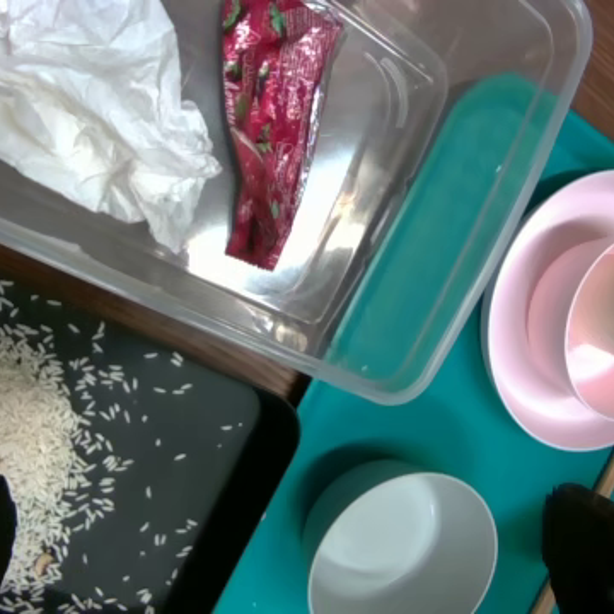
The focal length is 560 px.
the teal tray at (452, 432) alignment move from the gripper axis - Right: 11.3cm / down: 16.1cm
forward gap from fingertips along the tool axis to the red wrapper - 21.5cm
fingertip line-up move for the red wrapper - Right: 0.1cm / up: 7.3cm
